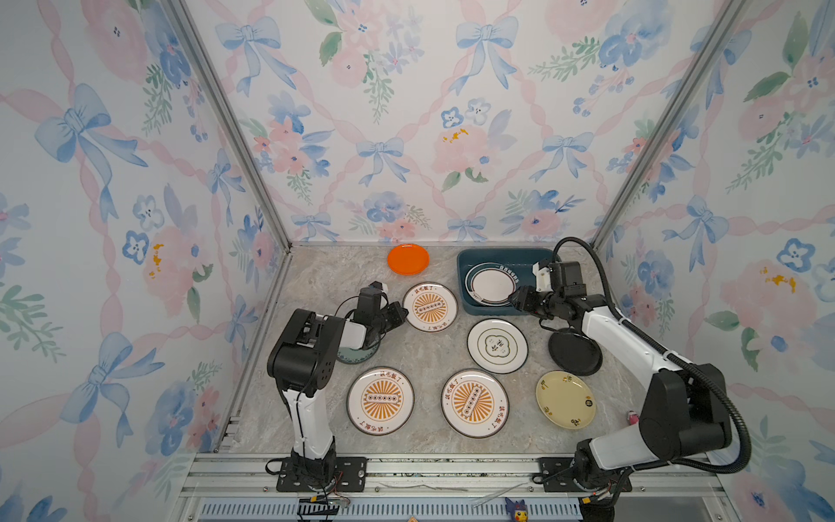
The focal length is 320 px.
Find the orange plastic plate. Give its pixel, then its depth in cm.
(405, 259), 118.3 cm
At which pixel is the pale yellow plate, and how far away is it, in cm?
(565, 399), 86.2 cm
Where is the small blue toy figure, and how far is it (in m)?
(518, 511), 0.687 m
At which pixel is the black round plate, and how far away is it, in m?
(573, 352), 0.943 m
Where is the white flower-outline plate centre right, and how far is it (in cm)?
(495, 346), 96.3 cm
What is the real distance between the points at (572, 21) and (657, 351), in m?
0.744
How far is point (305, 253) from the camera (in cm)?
120.9
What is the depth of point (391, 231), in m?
1.231
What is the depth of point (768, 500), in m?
0.646
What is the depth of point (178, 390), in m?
0.713
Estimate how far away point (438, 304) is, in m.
1.046
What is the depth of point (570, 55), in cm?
79.9
